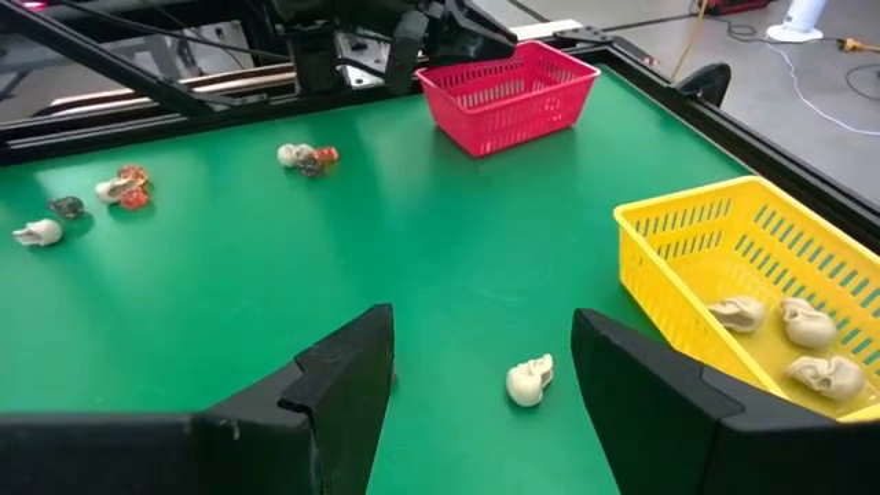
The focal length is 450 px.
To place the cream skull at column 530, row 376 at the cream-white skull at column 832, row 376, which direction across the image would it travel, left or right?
Right.
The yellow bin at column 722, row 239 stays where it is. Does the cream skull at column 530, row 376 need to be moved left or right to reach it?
Right.
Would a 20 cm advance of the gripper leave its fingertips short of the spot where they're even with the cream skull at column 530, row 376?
Nope.
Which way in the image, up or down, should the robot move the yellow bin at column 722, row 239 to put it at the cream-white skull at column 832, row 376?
Down.
